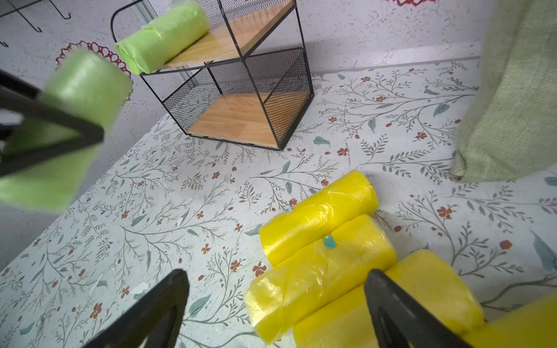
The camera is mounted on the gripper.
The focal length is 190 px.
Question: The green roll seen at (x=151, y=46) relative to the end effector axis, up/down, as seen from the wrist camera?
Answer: Up: 0.115 meters

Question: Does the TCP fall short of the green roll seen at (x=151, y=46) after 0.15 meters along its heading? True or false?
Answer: True

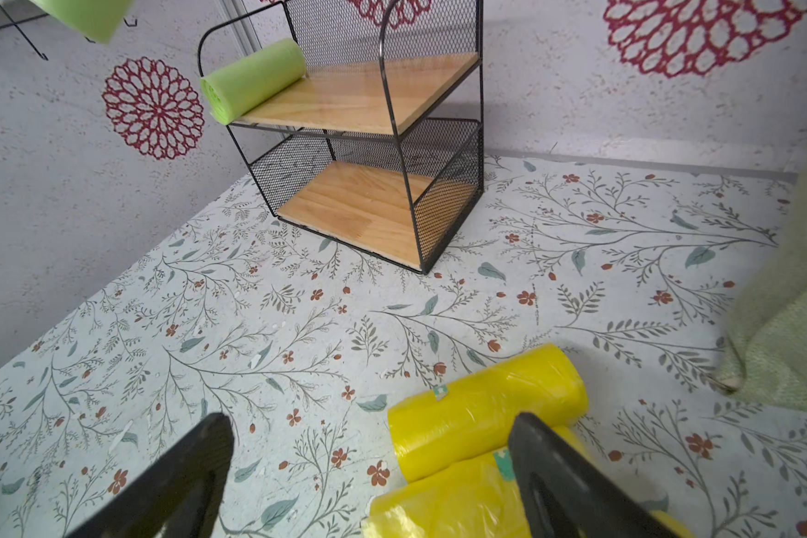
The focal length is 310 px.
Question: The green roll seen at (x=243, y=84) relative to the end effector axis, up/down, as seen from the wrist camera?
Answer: Up: 0.095 meters

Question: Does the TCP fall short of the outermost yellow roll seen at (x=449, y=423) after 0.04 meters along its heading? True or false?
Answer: True

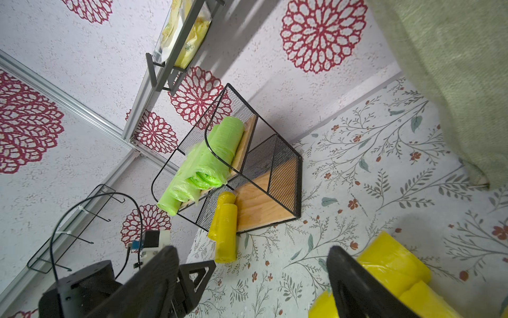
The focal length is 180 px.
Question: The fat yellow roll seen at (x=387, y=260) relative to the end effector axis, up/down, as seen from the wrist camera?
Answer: Down: 0.084 meters

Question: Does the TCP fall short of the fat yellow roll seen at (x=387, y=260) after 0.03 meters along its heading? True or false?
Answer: True

